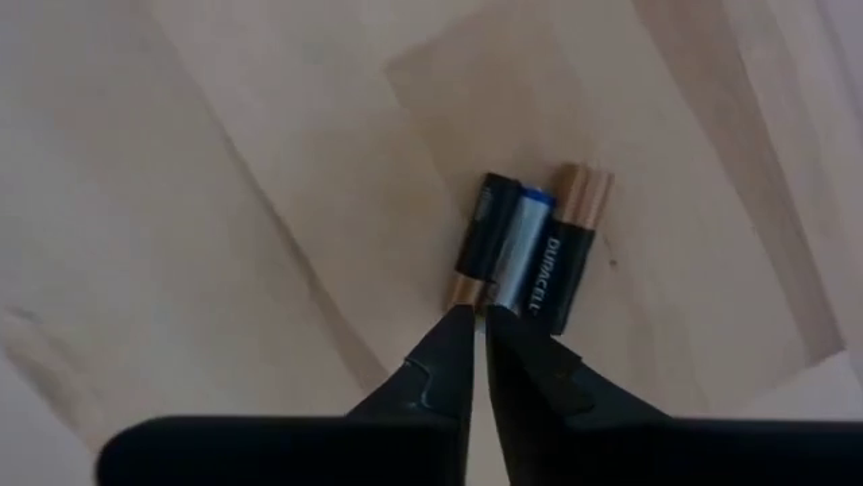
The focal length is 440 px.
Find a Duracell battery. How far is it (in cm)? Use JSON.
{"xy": [499, 196], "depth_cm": 12.2}
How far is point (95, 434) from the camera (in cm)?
13.8
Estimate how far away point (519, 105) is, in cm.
12.5
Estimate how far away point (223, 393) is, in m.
0.138
